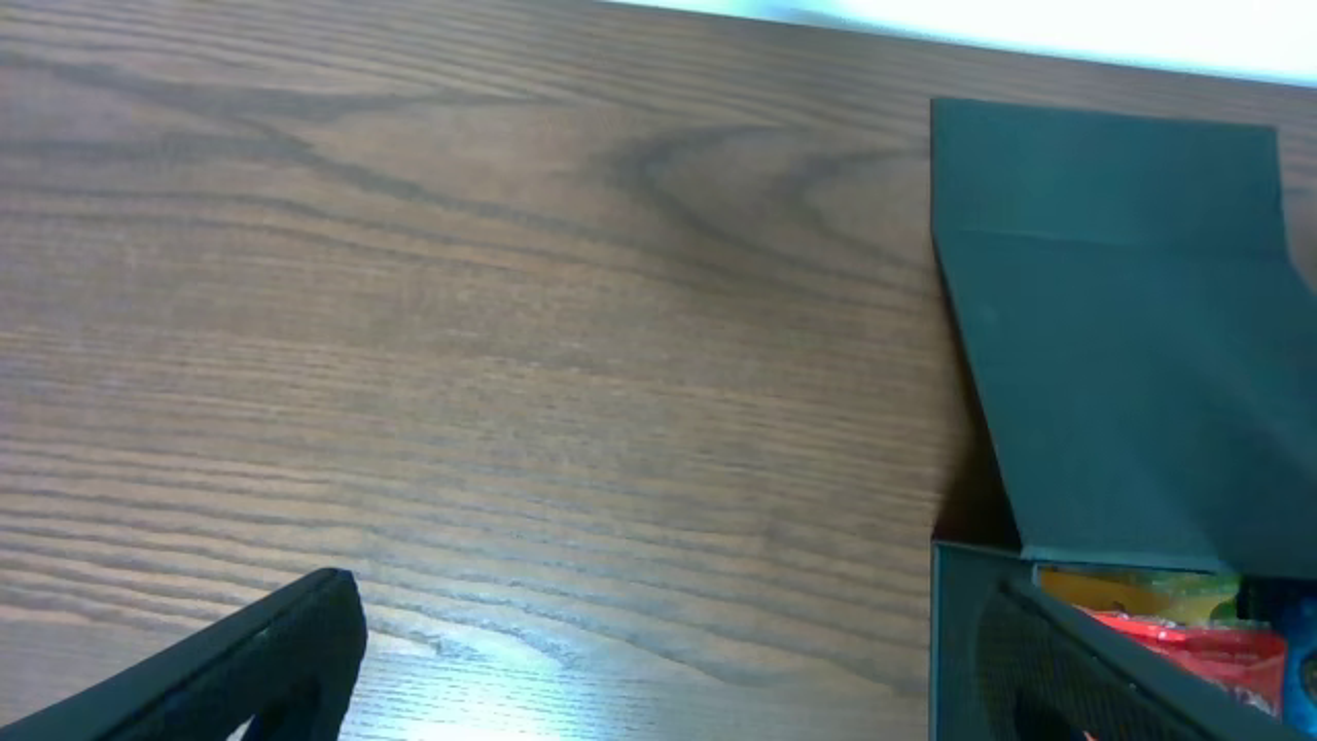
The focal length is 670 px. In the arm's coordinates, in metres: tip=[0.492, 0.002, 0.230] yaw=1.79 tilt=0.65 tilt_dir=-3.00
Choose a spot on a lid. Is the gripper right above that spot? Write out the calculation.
Lid: at (1136, 305)
Going straight down, the gripper lands at: (633, 533)
Offset right in the image ≈ 0.254 m
Offset up in the image ≈ 0.116 m
Image right, in the arm's axes = (cos(yaw), sin(yaw)) = (cos(1.79), sin(1.79)) = (-0.217, 0.976)
Image up, in the arm's axes = (-sin(yaw), cos(yaw)) = (-0.976, -0.217)
Move = offset right × image right + offset up × image up = 0.254 × (-0.217, 0.976) + 0.116 × (-0.976, -0.217) = (-0.168, 0.223) m
Goal = tip + move = (0.492, 0.002) + (-0.168, 0.223) = (0.324, 0.225) m
Length of the move = √((-0.168)² + 0.223²) = 0.279 m
Lined up (within 0.02 m)? 0.279 ≥ 0.02, so no
